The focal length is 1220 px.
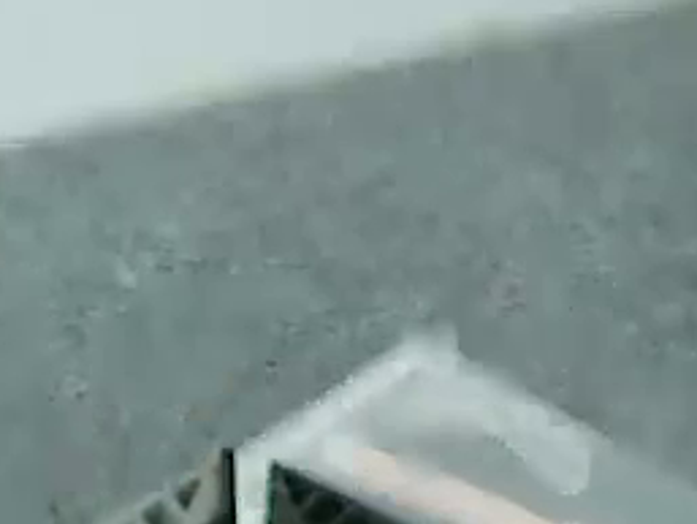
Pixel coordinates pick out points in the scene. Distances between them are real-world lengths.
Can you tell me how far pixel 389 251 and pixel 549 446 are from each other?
120mm

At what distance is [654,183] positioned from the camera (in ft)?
1.488

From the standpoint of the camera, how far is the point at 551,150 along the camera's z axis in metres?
0.480

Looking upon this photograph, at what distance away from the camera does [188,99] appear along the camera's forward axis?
549mm

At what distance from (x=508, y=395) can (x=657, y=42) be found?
242 millimetres

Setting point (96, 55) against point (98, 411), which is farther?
point (96, 55)

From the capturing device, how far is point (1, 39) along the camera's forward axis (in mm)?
514

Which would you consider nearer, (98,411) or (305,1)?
(98,411)

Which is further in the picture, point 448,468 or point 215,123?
point 215,123

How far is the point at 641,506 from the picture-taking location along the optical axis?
0.320 meters

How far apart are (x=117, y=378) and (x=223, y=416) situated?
4.2cm

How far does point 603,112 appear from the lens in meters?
0.498

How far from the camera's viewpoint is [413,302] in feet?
1.359

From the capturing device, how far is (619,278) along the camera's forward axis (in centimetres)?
41.3

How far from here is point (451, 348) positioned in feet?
1.289

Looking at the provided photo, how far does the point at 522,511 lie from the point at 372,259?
137 millimetres

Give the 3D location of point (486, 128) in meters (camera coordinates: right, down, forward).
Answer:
(0.056, -0.054, 0.498)

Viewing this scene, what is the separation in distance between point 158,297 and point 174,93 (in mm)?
151

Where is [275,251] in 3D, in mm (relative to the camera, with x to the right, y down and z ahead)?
(-27, -4, 445)

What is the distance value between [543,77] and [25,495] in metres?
0.286

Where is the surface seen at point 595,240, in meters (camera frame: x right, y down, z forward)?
(0.087, -0.008, 0.431)
